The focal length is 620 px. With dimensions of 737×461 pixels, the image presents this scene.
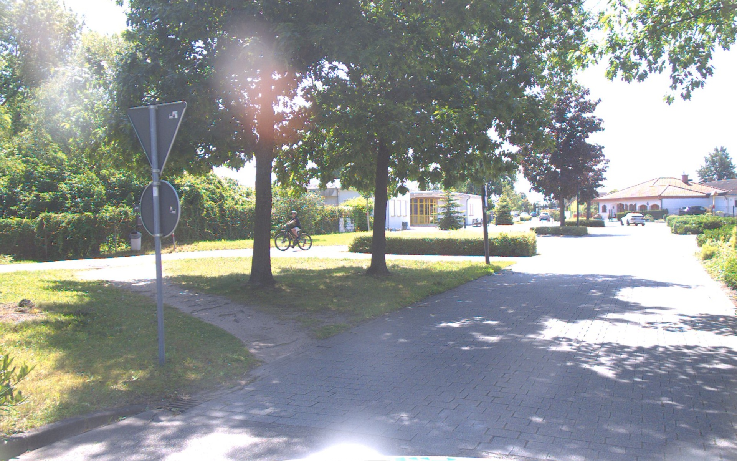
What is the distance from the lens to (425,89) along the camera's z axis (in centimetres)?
1283

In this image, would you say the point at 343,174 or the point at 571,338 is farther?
the point at 343,174

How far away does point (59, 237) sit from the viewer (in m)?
24.5

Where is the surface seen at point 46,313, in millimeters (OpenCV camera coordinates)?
(-4986, 1256, 9423)

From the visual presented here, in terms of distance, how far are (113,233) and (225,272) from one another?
37.1ft

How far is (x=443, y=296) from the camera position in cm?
1230

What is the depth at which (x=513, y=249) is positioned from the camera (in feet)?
77.4

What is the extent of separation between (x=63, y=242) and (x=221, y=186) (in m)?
8.88

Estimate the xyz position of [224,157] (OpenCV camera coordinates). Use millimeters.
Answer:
(-3453, -1523, 14271)

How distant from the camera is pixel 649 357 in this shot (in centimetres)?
687

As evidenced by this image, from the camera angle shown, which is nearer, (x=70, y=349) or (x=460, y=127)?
(x=70, y=349)

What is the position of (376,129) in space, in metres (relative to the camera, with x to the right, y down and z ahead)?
(0.04, -1.78, 11.88)

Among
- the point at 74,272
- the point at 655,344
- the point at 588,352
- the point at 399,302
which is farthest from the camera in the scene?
the point at 74,272

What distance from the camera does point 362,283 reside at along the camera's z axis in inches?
549

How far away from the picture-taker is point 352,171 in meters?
16.6

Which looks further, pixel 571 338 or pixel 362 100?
pixel 362 100

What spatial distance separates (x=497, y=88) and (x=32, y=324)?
9421 mm

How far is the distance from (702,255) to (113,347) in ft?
59.7

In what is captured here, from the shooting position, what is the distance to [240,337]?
8413 mm

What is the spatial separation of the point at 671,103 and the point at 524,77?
2949 millimetres

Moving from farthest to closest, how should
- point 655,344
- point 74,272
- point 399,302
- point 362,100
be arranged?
point 74,272, point 362,100, point 399,302, point 655,344

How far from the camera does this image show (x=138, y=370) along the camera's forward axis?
6437 mm

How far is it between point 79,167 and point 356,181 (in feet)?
57.4
